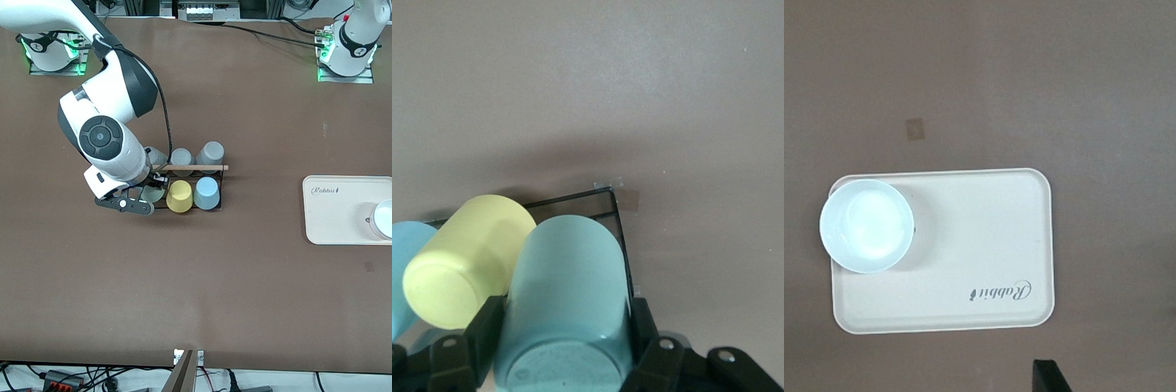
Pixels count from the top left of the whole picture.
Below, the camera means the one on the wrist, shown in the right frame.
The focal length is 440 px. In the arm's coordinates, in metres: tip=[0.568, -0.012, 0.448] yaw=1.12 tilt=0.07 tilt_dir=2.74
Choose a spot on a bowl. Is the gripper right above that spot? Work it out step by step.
Bowl: at (867, 225)
Spot straight below the gripper: (926, 240)
Offset right in the picture ≈ -0.078 m
Offset up in the picture ≈ 0.022 m
Picture right, in the arm's axes = (cos(yaw), sin(yaw)) = (cos(1.12), sin(1.12)) = (0.436, 0.900)
Picture up, in the arm's axes = (-sin(yaw), cos(yaw)) = (-0.900, 0.436)
Move = offset right × picture right + offset up × picture up = -0.078 × (0.436, 0.900) + 0.022 × (-0.900, 0.436) = (-0.054, -0.061) m
New position = tip + move = (0.568, -0.012) + (-0.054, -0.061) = (0.514, -0.073) m
Length of the move = √((-0.054)² + (-0.061)²) = 0.081 m
Lined up (within 0.02 m)? 0.081 ≥ 0.02, so no
